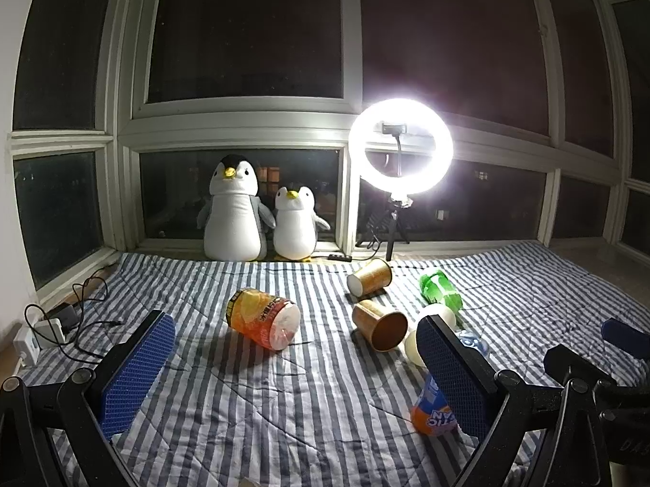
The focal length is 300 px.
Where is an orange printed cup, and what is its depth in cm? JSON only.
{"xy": [269, 319], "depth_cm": 42.3}
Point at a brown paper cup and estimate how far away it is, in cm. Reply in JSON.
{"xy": [375, 274], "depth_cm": 62.1}
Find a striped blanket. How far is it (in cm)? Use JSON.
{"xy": [312, 421], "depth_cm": 30.8}
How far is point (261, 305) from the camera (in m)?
0.444
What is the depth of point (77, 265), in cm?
66.6
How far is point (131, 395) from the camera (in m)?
0.073
